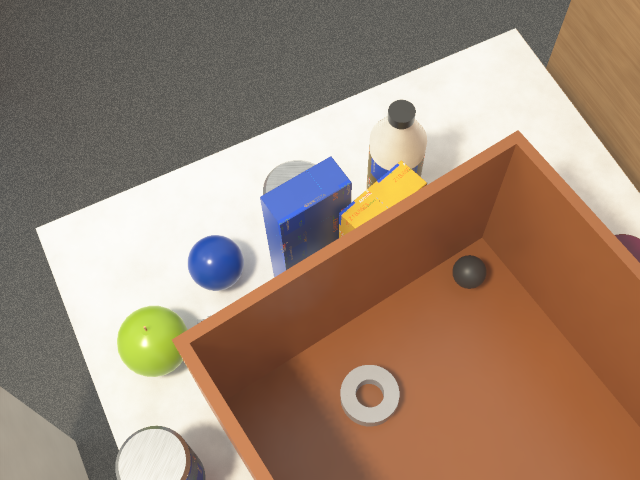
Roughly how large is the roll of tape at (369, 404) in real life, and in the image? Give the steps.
True size ≈ 6.8 cm
Endpoints: (369, 365), (369, 426)
Apparent size = 426 − 365 = 61 px
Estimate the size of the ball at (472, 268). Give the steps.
True size ≈ 3.9 cm
Endpoints: (457, 283), (481, 260)
Apparent size = √((481 − 457)² + (283 − 260)²) = 33 px
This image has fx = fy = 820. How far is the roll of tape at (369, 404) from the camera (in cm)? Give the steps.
Depth = focal length × true size ÷ apparent size = 820 × 6.8 ÷ 61 = 91.4 cm
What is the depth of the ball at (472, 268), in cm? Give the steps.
Depth = focal length × true size ÷ apparent size = 820 × 3.9 ÷ 33 = 96.9 cm
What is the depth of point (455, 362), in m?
0.952
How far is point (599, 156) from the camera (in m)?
1.070
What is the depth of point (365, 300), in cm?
94.6
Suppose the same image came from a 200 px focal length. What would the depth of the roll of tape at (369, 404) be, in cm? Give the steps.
Depth = focal length × true size ÷ apparent size = 200 × 6.8 ÷ 61 = 22.3 cm
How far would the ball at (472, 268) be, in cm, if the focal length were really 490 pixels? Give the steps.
Depth = focal length × true size ÷ apparent size = 490 × 3.9 ÷ 33 = 57.9 cm
